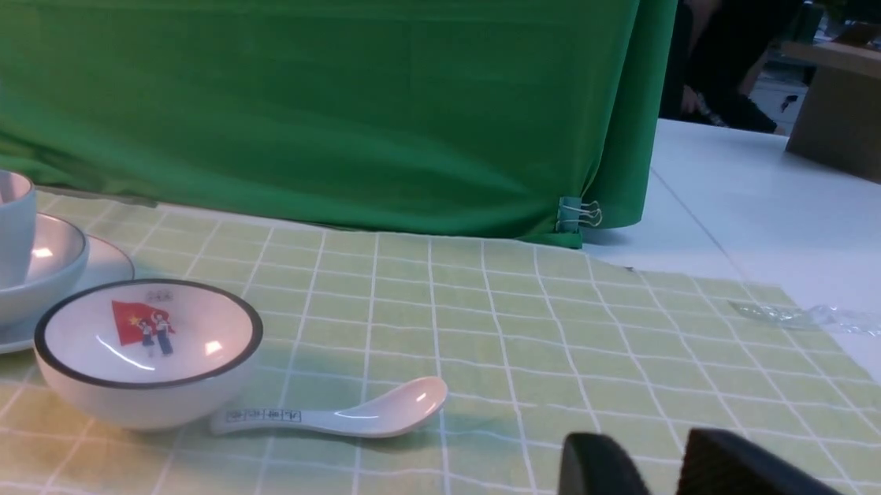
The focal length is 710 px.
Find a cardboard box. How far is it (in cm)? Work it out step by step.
Location: (837, 128)
Edges: (832, 42), (832, 166)
Size in the image = 166 - 42 = 124 px
Real size ≈ 17.2 cm
Depth = focal length * real size / size in the image = 710 * 17.2 / 124 = 98.5 cm
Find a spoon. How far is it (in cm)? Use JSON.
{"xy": [395, 412], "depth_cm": 39.3}
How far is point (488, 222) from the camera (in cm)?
67.2
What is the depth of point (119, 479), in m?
0.341
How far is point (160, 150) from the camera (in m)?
0.670
